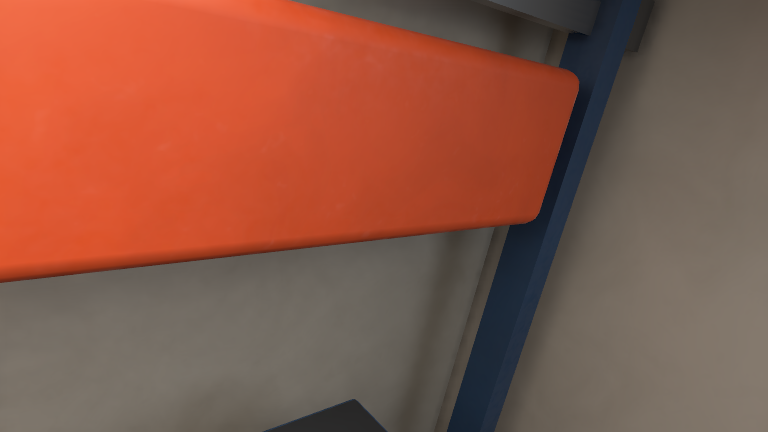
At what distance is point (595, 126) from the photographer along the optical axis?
1839mm

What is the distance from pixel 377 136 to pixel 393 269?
107.1cm

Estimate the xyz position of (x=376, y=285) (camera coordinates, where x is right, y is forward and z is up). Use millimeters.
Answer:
(-30, 2109, -277)

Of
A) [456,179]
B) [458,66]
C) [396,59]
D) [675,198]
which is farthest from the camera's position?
[675,198]

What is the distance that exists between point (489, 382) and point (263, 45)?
1.68 m

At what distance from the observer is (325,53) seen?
38.75 inches

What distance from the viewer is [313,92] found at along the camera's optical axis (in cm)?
99.9

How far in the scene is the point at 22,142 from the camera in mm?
730

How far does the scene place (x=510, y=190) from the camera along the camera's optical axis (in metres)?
1.56

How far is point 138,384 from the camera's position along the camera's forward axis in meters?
1.58

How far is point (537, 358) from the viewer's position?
236.7 cm

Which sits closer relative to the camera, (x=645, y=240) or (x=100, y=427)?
(x=100, y=427)

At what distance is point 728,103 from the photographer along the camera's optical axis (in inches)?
69.43

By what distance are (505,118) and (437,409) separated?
6.253ft

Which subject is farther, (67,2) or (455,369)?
(455,369)

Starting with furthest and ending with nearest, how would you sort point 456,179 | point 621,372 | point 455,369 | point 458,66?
point 455,369 → point 621,372 → point 456,179 → point 458,66

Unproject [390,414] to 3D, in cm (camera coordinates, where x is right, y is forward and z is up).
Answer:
(3.1, 253.4, -95.2)

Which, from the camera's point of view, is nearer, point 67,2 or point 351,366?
point 67,2

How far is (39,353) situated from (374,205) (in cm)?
95.1

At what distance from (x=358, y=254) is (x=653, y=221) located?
1103 millimetres

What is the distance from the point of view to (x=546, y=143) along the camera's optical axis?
158.5 centimetres

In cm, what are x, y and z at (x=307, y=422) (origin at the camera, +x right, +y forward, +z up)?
(-21.4, 148.0, -57.8)

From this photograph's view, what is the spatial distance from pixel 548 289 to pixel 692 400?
66.0 cm
